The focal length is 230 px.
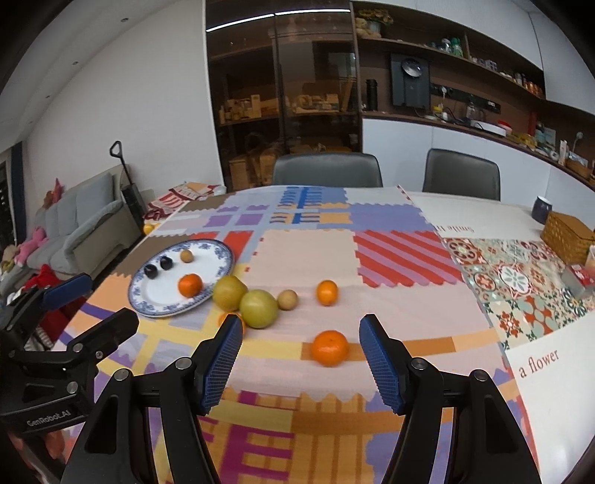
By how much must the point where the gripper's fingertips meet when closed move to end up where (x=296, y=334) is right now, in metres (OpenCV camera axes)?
(-0.007, 0.059, 0.144)

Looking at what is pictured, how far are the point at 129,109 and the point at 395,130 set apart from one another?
6.931 ft

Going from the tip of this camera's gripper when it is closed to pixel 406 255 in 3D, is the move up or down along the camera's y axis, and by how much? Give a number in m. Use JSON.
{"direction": "up", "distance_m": 0.039}

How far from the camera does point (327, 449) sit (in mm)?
156

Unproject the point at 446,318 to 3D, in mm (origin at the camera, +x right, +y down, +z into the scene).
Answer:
(201, 85, 264)

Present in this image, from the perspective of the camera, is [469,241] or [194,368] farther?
[469,241]

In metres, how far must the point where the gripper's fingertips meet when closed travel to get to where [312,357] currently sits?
0.140

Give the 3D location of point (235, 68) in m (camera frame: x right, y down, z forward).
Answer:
(-0.405, -1.155, 1.010)

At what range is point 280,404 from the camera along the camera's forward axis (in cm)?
19.8

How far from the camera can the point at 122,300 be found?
329 millimetres

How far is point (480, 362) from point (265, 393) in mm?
261

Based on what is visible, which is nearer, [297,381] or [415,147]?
[297,381]

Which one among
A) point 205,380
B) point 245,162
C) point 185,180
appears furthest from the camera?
point 185,180

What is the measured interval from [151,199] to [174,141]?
632mm

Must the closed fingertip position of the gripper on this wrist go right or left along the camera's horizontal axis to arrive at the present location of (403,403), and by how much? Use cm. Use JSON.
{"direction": "right", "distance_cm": 3.3}

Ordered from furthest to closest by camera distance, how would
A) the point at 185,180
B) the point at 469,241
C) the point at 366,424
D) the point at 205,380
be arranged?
1. the point at 185,180
2. the point at 469,241
3. the point at 366,424
4. the point at 205,380

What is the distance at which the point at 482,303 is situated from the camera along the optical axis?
27.1 cm

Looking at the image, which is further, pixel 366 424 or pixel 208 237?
pixel 208 237

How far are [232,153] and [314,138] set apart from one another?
0.523 meters

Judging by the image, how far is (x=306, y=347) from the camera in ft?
0.840

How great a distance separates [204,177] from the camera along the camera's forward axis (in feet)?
5.405

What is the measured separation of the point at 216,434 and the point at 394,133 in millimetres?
1270

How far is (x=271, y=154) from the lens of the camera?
1329 mm

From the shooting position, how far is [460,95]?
101.9 centimetres

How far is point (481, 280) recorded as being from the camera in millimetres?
313

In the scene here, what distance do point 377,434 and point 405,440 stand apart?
177 millimetres

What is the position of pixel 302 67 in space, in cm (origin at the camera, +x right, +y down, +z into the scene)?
(0.9, -110.4, 100.1)
